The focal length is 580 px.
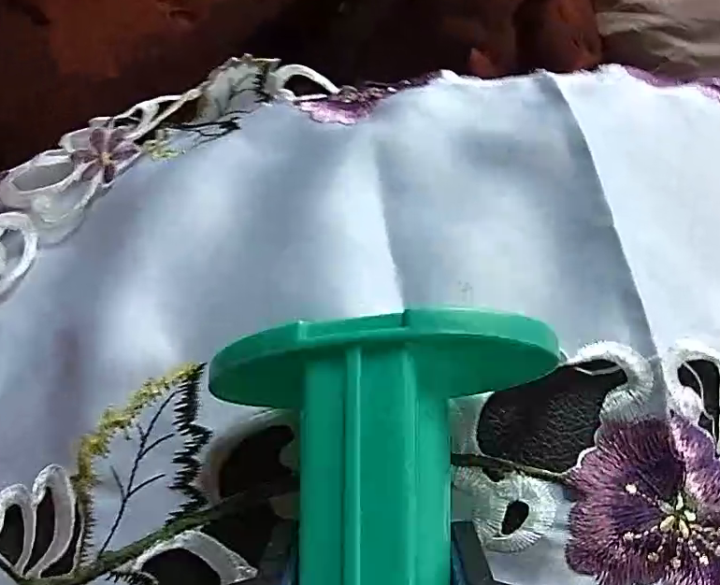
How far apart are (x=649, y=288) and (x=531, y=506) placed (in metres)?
0.068

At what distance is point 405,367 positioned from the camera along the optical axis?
106mm

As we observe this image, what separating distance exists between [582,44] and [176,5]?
10.32 inches

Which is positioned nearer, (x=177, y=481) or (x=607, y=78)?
(x=177, y=481)

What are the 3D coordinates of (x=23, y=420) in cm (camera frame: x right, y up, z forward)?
(-10.6, -3.6, 15.5)

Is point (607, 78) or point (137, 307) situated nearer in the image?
point (137, 307)

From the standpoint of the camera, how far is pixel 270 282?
6.36 inches

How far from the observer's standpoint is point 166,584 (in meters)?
0.121

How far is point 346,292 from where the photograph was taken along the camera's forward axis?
0.513ft

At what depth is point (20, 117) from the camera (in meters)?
0.348

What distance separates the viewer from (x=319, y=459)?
0.337 feet

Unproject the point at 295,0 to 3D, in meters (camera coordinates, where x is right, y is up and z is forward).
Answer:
(-0.043, 0.201, 0.354)

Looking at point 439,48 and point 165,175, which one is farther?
point 439,48

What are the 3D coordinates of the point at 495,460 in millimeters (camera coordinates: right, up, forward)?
(31, -38, 126)

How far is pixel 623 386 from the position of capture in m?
0.129

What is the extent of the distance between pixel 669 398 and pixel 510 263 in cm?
5.6

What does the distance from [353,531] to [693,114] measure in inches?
7.26

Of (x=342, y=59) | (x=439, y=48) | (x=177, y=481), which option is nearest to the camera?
(x=177, y=481)

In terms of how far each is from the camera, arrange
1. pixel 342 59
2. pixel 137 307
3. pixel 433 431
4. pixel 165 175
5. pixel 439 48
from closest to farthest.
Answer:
1. pixel 433 431
2. pixel 137 307
3. pixel 165 175
4. pixel 439 48
5. pixel 342 59

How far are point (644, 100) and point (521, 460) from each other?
141mm

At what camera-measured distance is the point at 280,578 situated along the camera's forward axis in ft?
0.301

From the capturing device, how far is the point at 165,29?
1.089 ft
